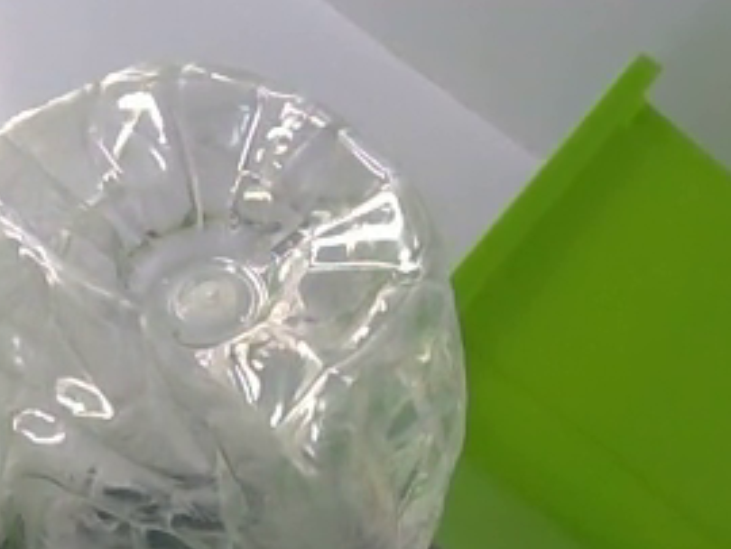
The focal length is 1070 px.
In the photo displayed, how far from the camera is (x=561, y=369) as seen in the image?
1.940ft

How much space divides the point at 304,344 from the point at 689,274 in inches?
21.81

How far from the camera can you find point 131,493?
11.2 cm

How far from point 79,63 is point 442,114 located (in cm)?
33.9

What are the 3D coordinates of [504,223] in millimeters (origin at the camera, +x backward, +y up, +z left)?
(-606, 27, -76)

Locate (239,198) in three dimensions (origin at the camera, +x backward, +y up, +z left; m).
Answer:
(-0.131, 0.009, 0.016)

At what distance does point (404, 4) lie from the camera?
3.250 ft

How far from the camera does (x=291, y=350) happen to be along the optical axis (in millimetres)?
117

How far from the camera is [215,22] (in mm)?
1016

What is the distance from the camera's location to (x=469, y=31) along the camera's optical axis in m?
0.964

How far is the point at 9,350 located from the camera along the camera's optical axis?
0.114m

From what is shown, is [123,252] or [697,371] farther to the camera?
[697,371]

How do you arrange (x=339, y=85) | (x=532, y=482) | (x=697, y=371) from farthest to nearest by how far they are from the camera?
(x=339, y=85), (x=697, y=371), (x=532, y=482)

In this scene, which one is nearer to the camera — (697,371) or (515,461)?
(515,461)

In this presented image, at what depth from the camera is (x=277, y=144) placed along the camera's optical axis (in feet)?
0.444

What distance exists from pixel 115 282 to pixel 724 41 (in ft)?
2.449

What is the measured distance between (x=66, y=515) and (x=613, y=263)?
541 millimetres

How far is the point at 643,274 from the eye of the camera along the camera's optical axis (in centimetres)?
62.8

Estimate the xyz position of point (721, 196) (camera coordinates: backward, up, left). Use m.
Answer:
(-0.668, 0.045, -0.211)

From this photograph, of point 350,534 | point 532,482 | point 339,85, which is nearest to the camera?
point 350,534

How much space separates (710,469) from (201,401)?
53.3 cm
